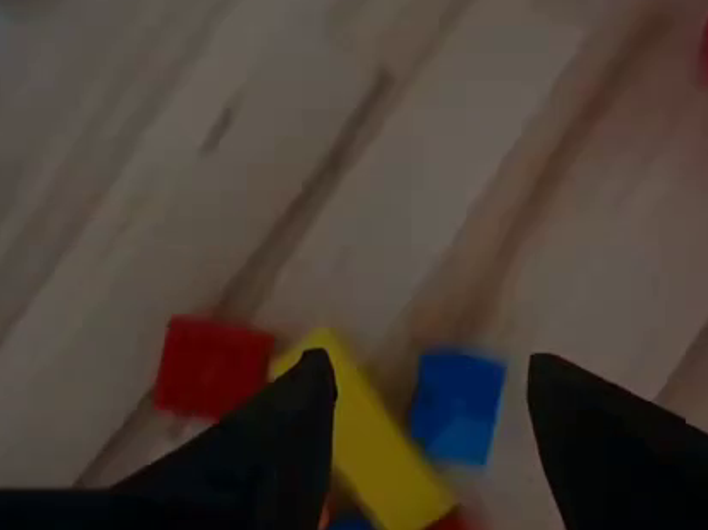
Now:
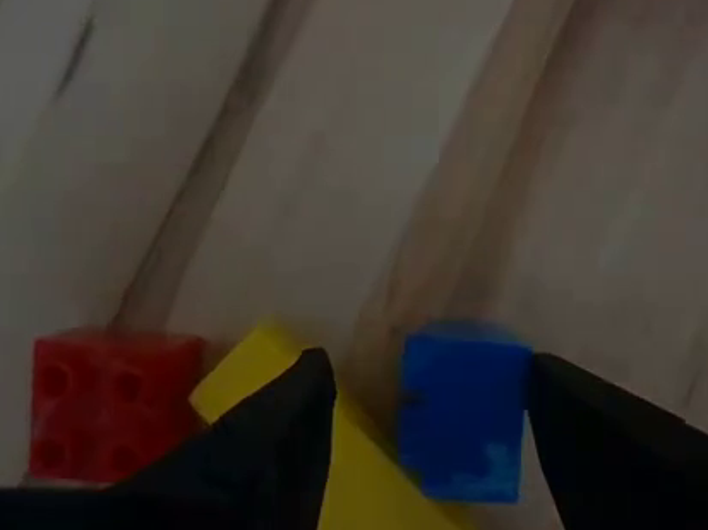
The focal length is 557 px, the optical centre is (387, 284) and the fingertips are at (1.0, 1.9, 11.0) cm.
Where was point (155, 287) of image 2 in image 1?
[248, 293]
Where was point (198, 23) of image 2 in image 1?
[305, 119]
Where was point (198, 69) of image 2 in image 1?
[300, 148]
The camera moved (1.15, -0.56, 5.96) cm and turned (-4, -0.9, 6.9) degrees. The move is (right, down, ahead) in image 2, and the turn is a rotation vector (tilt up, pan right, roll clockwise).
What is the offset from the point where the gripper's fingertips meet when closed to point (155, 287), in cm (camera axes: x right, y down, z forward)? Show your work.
Match in image 1: (248, 293)
Lens distortion: small
Without the rotation = (248, 293) rotated by (4, 0.9, -6.9) degrees = (257, 270)
Shift in x = 257 − 155 = 102 px
Pixels from centre = 257 − 387 = -130 px
Depth = (focal length × move right − pixels from centre × move ahead) / shift = (557 × 1.15 − (-130) × 5.96) / 102 = (640.55 − (-774.8)) / 102 = 1415.35 / 102 = 13.9 cm
Right of the camera = (x − centre x) × depth / focal length = (155 − 387) × 13.9 / 557 = -5.8 cm
Down from the camera = (y − centre y) × depth / focal length = (287 − 284) × 13.9 / 557 = 0.1 cm
Offset = (right, down, depth) − fingertips = (-5.8, 0.1, 13.9) − (1.0, 1.9, 11.0) = (-6.8, -1.8, 2.9) cm
Would the fingertips close on that exact spot? no
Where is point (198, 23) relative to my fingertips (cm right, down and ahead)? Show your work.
Match in image 1: (305, 119)
Lens distortion: small
Without the rotation = (305, 119) rotated by (4, 0.9, -6.9) degrees = (290, 87)
Shift in x = 290 − 198 = 92 px
Pixels from centre = 290 − 387 = -97 px
Depth = (focal length × move right − pixels from centre × move ahead) / shift = (557 × 1.15 − (-97) × 5.96) / 92 = (640.55 − (-578.12)) / 92 = 1218.67 / 92 = 13.2 cm
Right of the camera = (x − centre x) × depth / focal length = (198 − 387) × 13.2 / 557 = -4.5 cm
Down from the camera = (y − centre y) × depth / focal length = (23 − 284) × 13.2 / 557 = -6.2 cm
Offset = (right, down, depth) − fingertips = (-4.5, -6.2, 13.2) − (1.0, 1.9, 11.0) = (-5.5, -8.1, 2.2) cm
Would the fingertips close on that exact spot? no
